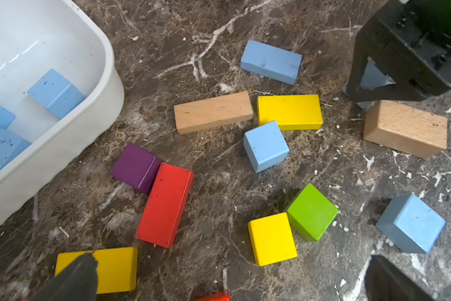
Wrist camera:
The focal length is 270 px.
Where along the depth axis is the white tub at x=106, y=93, counting from the camera, in centimetres? Tell me briefly.
Looks like 22.4 cm.
To grab the white tub at x=106, y=93, do I steer left or right? Tell me briefly.
Left, judging by the image.
